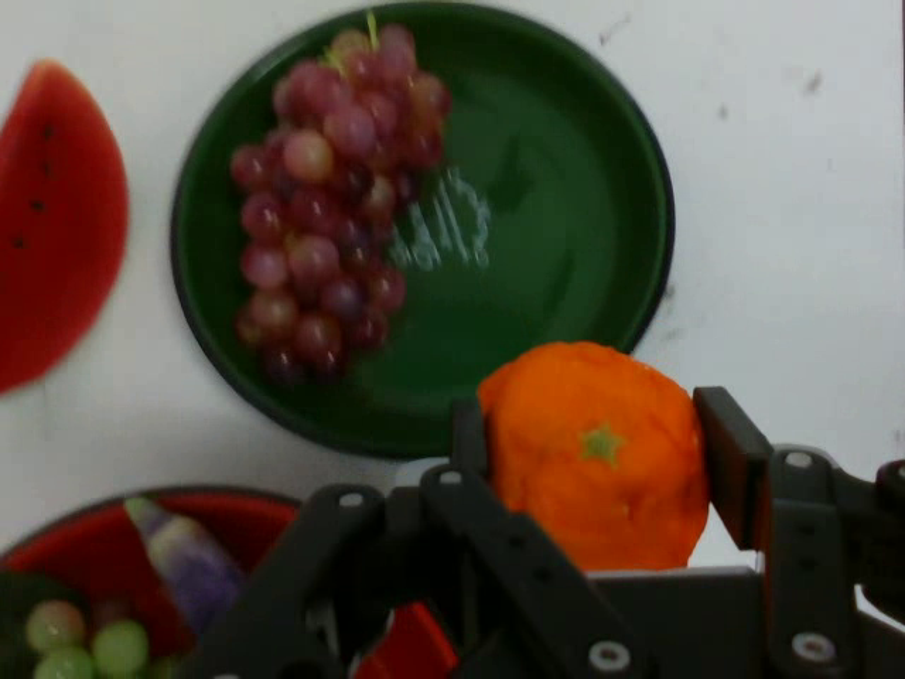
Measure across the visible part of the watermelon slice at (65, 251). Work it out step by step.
Physical size ≈ 12.3 cm
Edges: (65, 68), (65, 357)
Size in the image = 357 - 68 = 289 px
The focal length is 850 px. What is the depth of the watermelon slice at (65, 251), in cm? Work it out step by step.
Distance = focal length * physical size / size in the image = 850 * 12.3 / 289 = 36.2 cm
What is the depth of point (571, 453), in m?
0.170
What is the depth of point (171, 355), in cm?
39.7
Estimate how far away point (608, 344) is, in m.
0.366
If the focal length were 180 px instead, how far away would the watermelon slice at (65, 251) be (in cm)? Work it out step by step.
Distance = focal length * physical size / size in the image = 180 * 12.3 / 289 = 7.7 cm
